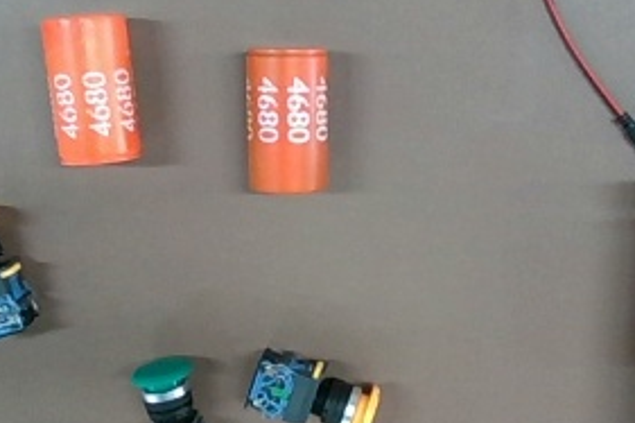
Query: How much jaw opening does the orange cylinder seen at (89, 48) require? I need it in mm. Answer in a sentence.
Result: The real-world width of the orange cylinder seen at (89, 48) is close to 45 millimetres.
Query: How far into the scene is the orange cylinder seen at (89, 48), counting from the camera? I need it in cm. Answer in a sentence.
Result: The orange cylinder seen at (89, 48) sits 47.2 centimetres from the camera.
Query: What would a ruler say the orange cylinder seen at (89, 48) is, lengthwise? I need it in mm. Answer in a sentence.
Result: End to end, the orange cylinder seen at (89, 48) spans about 80 millimetres.
